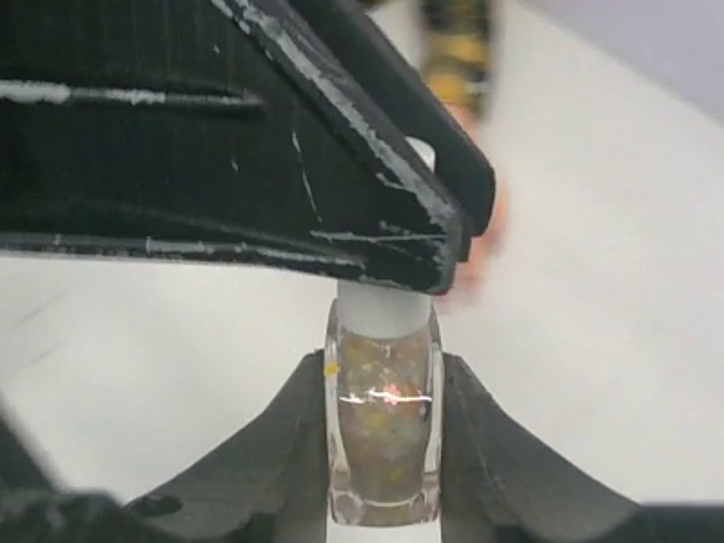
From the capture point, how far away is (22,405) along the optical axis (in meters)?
0.57

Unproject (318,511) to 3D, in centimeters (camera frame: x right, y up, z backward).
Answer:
(-0.7, -3.7, -11.0)

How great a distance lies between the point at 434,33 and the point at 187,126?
2.255 feet

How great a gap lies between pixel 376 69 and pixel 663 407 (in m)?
0.54

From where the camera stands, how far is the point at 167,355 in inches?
23.32

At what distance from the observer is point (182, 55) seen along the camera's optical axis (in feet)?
0.33

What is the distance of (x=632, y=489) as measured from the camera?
0.52 metres

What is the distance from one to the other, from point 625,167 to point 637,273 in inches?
5.01

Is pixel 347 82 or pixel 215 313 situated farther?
pixel 215 313

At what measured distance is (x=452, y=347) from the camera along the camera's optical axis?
59.3 centimetres

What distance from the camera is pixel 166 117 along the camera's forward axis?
0.346ft

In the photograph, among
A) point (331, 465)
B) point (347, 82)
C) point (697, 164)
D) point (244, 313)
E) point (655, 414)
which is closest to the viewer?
point (347, 82)

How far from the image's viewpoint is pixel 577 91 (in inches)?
30.06

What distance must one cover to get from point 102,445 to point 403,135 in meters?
0.52

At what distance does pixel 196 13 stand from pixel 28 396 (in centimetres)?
55.2

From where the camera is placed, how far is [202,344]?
59.7cm

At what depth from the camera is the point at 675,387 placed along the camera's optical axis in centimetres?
56.8

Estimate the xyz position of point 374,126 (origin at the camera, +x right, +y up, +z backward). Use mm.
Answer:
(2, 20, -100)

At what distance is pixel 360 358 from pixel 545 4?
2.642 ft

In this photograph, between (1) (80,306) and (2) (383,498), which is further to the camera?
(1) (80,306)

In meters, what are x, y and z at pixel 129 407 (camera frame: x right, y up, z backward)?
(-0.184, -0.108, -0.567)

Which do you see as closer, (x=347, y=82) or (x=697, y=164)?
(x=347, y=82)

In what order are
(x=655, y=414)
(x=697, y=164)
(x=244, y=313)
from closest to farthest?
(x=655, y=414)
(x=244, y=313)
(x=697, y=164)
